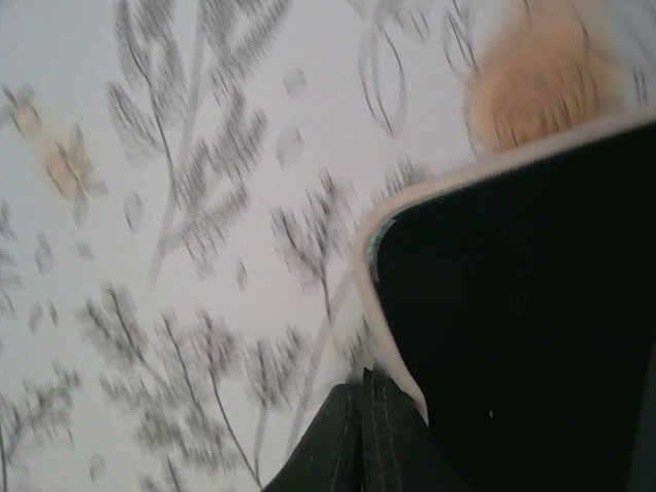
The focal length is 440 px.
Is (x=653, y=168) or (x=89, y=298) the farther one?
(x=89, y=298)

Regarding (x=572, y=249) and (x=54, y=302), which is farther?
(x=54, y=302)

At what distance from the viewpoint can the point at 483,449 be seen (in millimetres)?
90

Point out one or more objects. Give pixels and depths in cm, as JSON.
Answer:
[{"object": "cream phone case", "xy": [370, 298], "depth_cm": 9.4}]

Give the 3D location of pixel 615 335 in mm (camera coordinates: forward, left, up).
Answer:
(84, -59, -18)

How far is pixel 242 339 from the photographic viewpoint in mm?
99

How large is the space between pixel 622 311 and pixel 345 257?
58mm

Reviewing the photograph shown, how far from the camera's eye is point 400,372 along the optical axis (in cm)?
9.3

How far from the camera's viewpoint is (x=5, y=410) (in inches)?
4.27

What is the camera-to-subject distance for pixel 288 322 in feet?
0.320

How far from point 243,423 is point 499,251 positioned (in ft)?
0.224

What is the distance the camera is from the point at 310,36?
0.091 m

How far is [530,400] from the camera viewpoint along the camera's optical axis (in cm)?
8.8

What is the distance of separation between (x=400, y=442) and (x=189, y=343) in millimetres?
56

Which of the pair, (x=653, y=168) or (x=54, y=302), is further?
(x=54, y=302)

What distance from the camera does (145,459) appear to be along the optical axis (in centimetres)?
10.5

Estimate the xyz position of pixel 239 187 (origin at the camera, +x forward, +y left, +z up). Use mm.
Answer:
(96, 19, 13)

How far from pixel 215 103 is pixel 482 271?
0.066 m
